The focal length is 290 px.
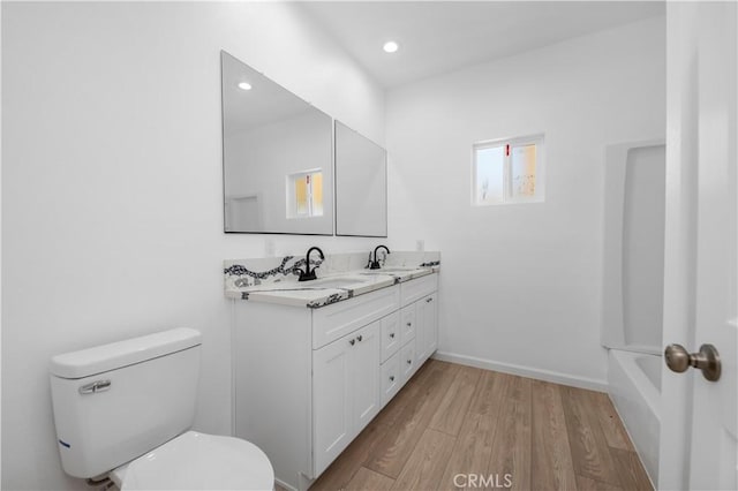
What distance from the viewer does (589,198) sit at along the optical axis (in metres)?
2.16

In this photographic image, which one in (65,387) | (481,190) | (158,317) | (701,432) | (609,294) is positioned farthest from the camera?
(481,190)

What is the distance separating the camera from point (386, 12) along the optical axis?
1967 millimetres

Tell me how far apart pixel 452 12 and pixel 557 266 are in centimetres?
200

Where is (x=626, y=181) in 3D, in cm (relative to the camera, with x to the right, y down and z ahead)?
(182, -45, 204)

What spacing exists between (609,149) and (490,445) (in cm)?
212

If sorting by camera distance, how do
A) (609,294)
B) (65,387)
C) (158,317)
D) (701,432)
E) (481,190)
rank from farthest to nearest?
(481,190)
(609,294)
(158,317)
(65,387)
(701,432)

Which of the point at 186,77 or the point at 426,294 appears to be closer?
the point at 186,77

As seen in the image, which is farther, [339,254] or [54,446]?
[339,254]

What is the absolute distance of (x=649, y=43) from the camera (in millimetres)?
1989

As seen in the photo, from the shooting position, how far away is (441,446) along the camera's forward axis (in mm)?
1574

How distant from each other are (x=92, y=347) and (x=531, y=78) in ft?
10.4

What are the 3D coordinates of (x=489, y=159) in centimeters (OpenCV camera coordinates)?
(108, -77, 260)

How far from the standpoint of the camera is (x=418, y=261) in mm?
2750

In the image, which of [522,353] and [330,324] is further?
[522,353]

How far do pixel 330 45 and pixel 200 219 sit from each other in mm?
1686

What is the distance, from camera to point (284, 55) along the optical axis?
181 cm

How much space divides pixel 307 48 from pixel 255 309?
1747 mm

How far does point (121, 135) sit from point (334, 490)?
1731 mm

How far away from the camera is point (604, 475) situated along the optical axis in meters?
1.38

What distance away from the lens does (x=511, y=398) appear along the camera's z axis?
206 cm

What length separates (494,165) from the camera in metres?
2.58

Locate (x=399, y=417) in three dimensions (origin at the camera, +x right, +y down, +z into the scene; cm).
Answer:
(19, 109, 183)
